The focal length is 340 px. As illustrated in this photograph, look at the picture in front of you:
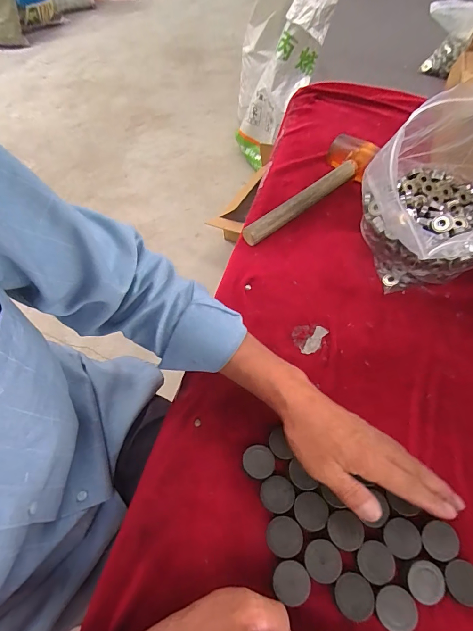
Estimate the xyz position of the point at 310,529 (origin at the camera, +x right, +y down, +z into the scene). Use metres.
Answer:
(0.069, 0.199, 0.316)

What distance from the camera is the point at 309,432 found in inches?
12.46

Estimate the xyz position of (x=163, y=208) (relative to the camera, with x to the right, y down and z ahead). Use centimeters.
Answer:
(-34.2, -49.8, 161.7)

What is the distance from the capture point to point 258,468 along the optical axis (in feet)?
1.135

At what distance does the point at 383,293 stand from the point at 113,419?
408 millimetres

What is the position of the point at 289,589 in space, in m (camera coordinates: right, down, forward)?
(0.046, 0.238, 0.292)

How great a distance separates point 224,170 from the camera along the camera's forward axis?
67.38 inches

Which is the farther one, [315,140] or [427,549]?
[315,140]

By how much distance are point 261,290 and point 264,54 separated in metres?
1.573

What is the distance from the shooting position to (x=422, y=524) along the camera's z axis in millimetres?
321

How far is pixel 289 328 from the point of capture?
45.1cm

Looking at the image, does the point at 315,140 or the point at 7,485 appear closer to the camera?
the point at 7,485

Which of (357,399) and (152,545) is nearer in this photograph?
(152,545)

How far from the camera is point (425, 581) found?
0.975ft

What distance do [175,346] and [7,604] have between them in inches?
13.71

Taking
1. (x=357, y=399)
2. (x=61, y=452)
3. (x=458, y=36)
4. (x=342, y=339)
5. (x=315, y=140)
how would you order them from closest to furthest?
(x=61, y=452)
(x=357, y=399)
(x=342, y=339)
(x=315, y=140)
(x=458, y=36)

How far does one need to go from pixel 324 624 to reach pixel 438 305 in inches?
15.54

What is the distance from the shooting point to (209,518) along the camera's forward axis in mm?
331

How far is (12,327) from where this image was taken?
0.781ft

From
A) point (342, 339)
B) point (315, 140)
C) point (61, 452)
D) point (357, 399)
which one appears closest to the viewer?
point (61, 452)

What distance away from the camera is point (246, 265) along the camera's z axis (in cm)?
50.4

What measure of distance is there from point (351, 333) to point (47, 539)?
0.419 m

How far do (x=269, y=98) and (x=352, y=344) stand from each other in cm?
143.0
